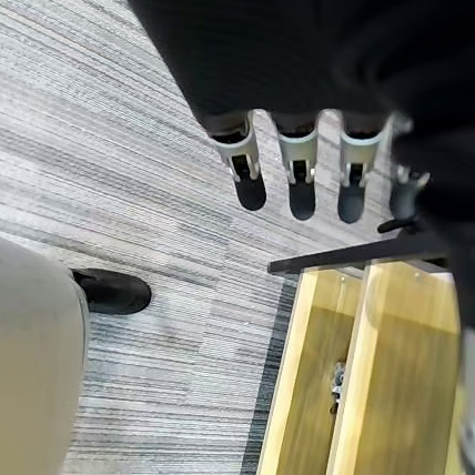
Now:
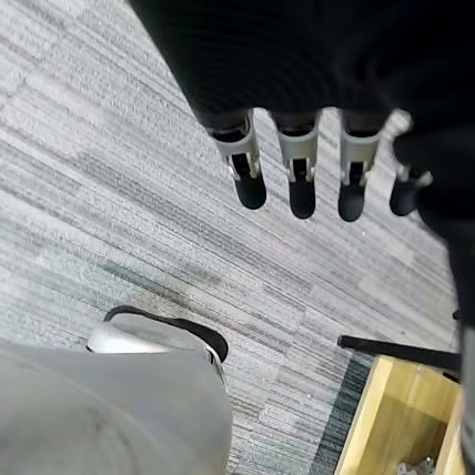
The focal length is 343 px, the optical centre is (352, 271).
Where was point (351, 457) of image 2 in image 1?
[288, 369]
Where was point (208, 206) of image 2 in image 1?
[95, 148]
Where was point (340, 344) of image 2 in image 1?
[270, 271]
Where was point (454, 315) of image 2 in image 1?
[379, 229]
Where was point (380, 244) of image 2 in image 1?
hidden
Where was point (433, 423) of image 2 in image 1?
hidden
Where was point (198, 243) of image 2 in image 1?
[93, 188]
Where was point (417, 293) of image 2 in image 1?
hidden
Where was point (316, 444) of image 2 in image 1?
[262, 365]
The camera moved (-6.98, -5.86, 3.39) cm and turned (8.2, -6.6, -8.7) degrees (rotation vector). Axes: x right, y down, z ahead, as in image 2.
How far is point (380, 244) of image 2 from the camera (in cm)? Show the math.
Same point in image 1: hidden, so can't triangulate
Depth ~ 74.0 cm
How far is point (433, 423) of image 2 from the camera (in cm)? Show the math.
Same point in image 1: hidden, so can't triangulate
Depth ~ 62.9 cm
